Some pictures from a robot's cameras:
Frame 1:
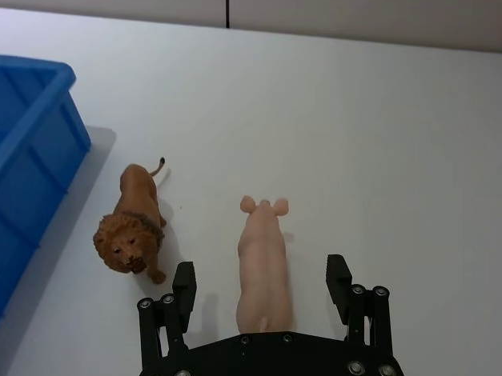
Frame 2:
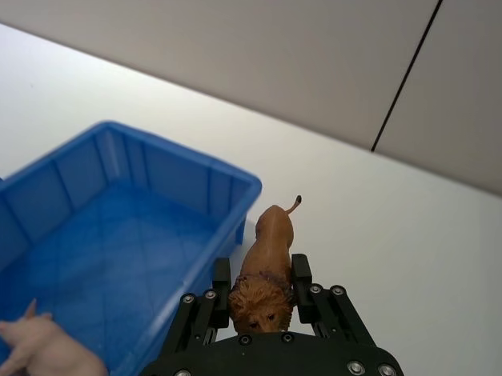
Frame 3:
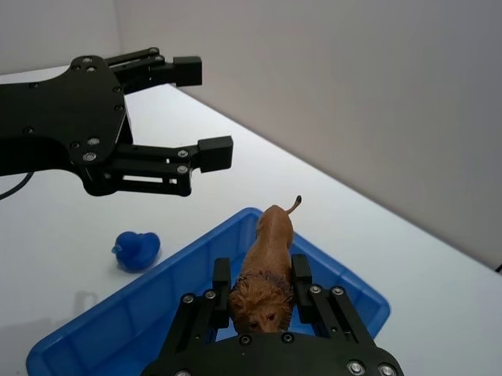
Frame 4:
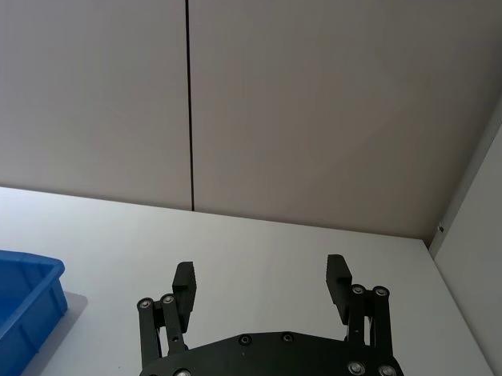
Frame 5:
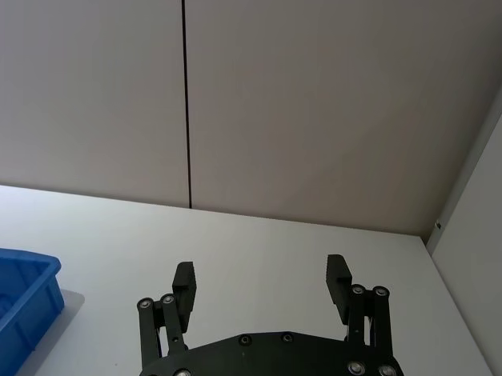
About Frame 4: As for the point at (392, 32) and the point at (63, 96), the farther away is the point at (63, 96).
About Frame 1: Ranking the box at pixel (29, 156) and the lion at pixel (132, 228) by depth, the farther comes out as the box.
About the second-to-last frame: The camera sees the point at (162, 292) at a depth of 43.1 centimeters.
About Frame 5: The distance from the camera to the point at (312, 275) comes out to 47.4 centimeters.
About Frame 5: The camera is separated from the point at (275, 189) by 55.8 centimeters.
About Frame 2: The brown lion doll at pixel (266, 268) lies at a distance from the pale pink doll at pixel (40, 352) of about 15.6 centimeters.
